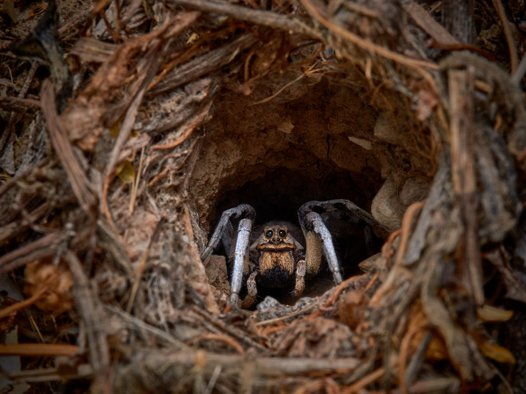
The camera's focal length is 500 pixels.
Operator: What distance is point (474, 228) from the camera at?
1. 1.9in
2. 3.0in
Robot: 2
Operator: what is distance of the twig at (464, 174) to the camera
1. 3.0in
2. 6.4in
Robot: 1
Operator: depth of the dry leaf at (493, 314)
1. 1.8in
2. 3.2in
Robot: 2
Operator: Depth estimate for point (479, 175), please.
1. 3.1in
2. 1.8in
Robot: 1
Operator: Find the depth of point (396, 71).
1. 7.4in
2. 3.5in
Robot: 2
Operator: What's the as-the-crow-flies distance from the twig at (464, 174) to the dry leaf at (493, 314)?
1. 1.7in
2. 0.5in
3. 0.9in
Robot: 3
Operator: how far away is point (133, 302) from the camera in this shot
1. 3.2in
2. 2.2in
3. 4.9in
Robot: 1
